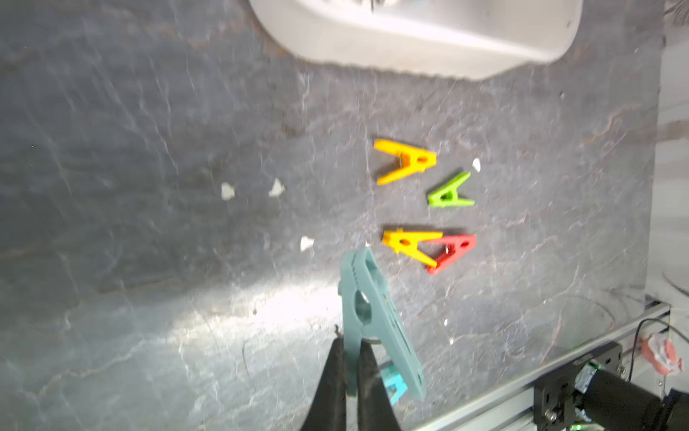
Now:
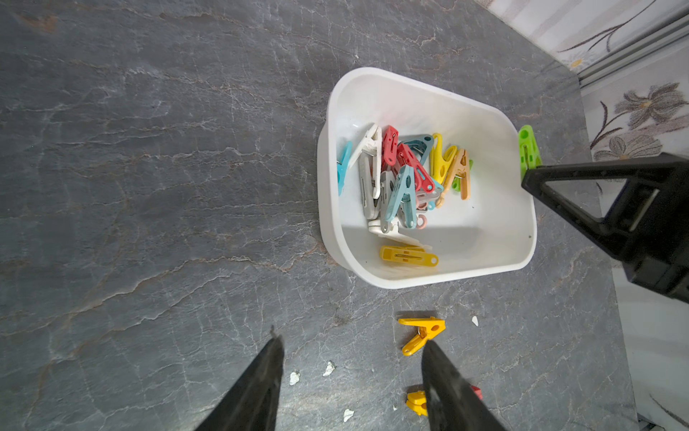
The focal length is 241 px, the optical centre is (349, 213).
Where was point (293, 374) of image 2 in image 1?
[225, 186]
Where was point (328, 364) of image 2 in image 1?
[276, 183]
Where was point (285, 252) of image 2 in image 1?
[195, 19]
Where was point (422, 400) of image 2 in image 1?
[402, 236]
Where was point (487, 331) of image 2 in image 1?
[491, 179]
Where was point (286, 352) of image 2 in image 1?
[212, 158]
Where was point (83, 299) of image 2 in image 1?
out of view
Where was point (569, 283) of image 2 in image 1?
[601, 143]
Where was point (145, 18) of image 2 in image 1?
out of view
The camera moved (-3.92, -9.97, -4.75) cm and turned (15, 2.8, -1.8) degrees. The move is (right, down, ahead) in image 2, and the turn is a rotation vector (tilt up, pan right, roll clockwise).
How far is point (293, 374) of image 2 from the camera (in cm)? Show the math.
In image 1: (225, 186)
Lens distortion: small, but non-square pixels can throw off triangulation
Depth ≈ 19.2 cm
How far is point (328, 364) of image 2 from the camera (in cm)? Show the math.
In image 1: (276, 183)
Lens distortion: small, but non-square pixels can throw off triangulation
Depth ≈ 20.5 cm
